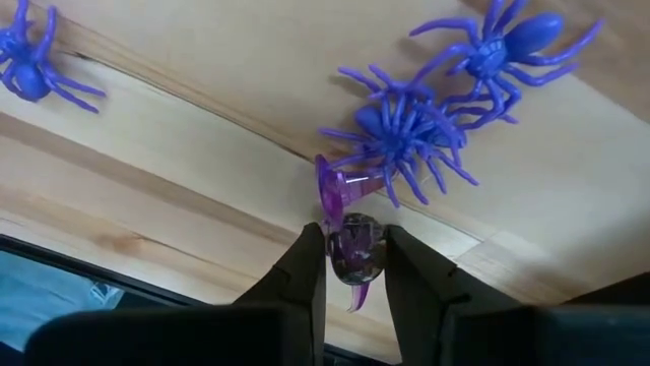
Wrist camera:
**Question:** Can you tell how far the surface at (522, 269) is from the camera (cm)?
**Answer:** 11.2 cm

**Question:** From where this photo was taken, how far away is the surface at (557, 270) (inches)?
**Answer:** 4.3 in

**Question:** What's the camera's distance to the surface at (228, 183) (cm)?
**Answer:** 10.5 cm

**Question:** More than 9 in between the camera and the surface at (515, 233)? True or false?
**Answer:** false

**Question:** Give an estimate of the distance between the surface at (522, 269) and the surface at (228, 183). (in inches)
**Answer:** 4.1 in

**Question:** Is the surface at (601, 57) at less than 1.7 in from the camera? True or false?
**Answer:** false

